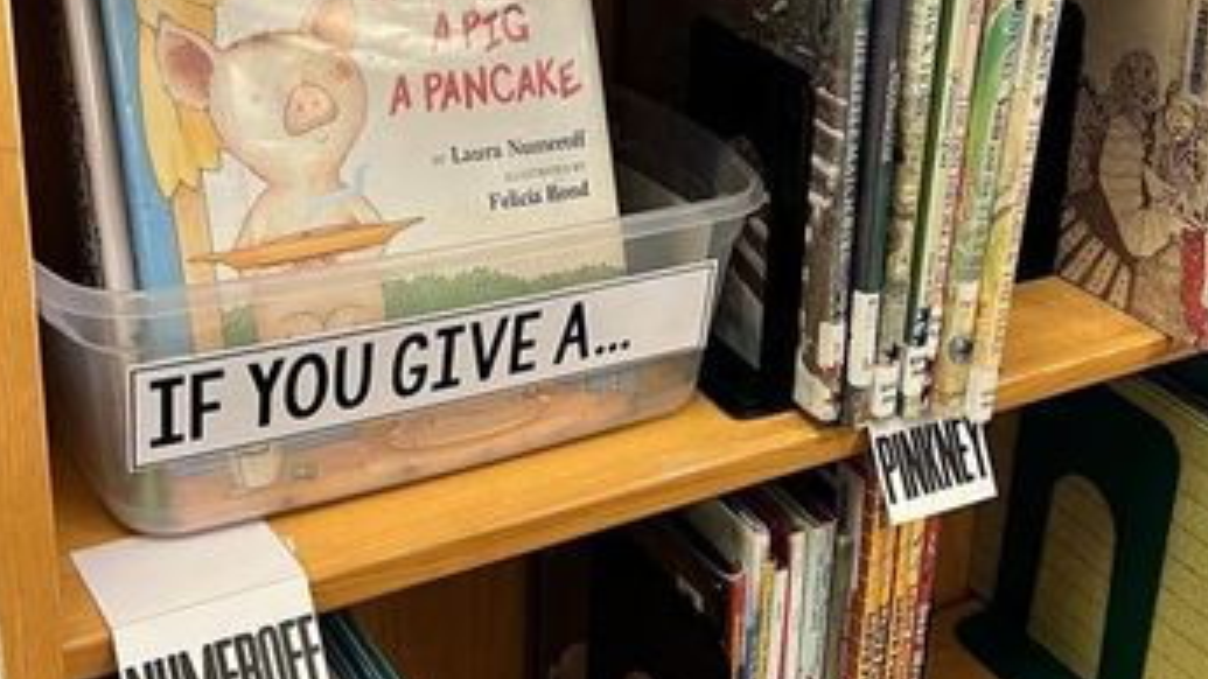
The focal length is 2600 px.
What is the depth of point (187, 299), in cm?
105.0
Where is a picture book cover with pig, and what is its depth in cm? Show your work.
Pixel: (358, 106)
Endpoints: (113, 85), (604, 127)
Apparent span = √((604 − 113)² + (127 − 85)²) = 493 px
Physical span ≈ 20.9 cm
Depth = focal length × physical span / apparent span = 2600 × 20.9 / 493 = 110.2 cm
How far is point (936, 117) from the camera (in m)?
1.183
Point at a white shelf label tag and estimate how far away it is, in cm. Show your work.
Pixel: (411, 365)
Endpoints: (131, 421), (705, 302)
Apparent span = √((705 − 131)² + (421 − 302)²) = 586 px
Physical span ≈ 24.8 cm
Depth = focal length × physical span / apparent span = 2600 × 24.8 / 586 = 110.0 cm
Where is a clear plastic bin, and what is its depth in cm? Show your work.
Pixel: (400, 355)
Endpoints: (64, 446), (758, 201)
Apparent span = √((758 − 64)² + (446 − 201)²) = 736 px
Physical span ≈ 31.4 cm
Depth = focal length × physical span / apparent span = 2600 × 31.4 / 736 = 110.9 cm
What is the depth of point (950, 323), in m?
1.240
